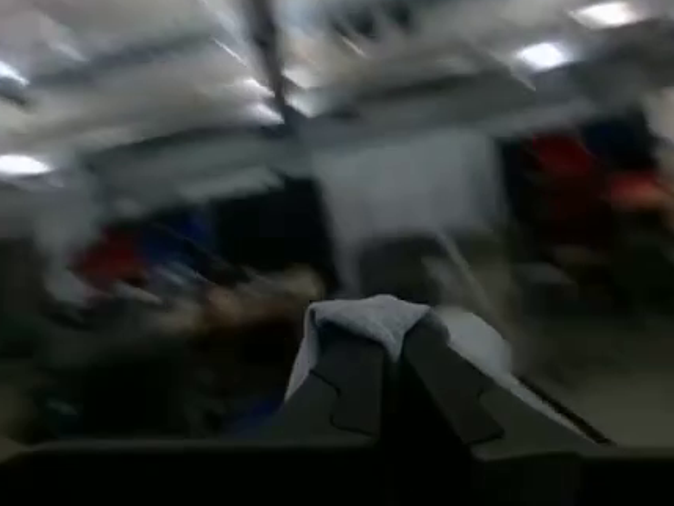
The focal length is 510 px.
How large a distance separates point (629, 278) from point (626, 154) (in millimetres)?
972

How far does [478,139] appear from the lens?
439.2cm

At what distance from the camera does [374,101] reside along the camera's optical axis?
4.468m

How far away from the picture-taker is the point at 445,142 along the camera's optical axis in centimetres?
443.0

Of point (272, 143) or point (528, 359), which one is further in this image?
point (272, 143)

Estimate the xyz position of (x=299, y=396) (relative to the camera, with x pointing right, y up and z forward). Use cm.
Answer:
(-0.5, -1.9, 6.8)

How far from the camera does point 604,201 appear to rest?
3.988 m

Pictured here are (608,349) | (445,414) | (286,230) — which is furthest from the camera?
(286,230)

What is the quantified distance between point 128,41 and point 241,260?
1.872 meters

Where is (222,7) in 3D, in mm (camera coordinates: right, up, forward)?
(-856, 1837, 3751)

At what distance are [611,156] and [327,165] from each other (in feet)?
7.627

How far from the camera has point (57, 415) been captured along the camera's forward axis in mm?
2461

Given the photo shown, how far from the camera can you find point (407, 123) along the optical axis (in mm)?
4458

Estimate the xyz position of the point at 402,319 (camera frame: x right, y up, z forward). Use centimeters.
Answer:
(1.3, -1.3, 9.8)

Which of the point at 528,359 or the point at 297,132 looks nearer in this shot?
the point at 528,359

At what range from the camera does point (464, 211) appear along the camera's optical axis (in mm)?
4438

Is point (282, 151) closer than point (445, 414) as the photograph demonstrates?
No

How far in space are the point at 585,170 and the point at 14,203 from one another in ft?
16.797

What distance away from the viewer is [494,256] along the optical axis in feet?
14.481

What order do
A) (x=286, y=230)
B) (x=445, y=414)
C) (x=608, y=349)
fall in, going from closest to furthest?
(x=445, y=414), (x=608, y=349), (x=286, y=230)

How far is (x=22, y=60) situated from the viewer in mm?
3711

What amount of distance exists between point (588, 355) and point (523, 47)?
2.488 meters

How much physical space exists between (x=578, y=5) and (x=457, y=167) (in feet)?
5.175
